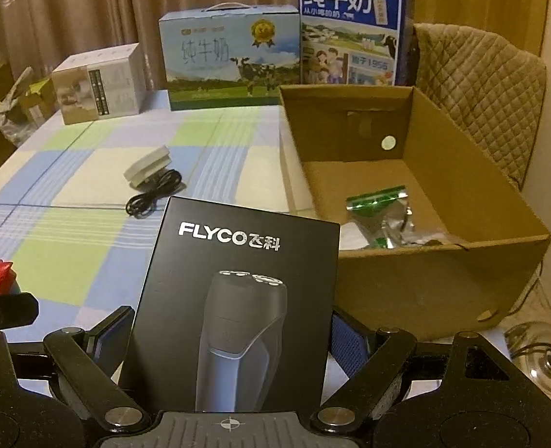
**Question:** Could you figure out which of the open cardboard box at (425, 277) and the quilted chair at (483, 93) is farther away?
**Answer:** quilted chair

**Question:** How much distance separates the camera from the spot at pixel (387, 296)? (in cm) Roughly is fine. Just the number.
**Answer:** 27

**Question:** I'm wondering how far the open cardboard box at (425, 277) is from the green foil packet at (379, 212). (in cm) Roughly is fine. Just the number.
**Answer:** 17

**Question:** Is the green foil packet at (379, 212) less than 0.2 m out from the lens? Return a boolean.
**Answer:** false

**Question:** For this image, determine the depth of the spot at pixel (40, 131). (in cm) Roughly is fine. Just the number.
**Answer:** 68

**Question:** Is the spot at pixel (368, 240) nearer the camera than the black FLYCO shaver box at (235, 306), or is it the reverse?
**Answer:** black FLYCO shaver box at (235, 306)

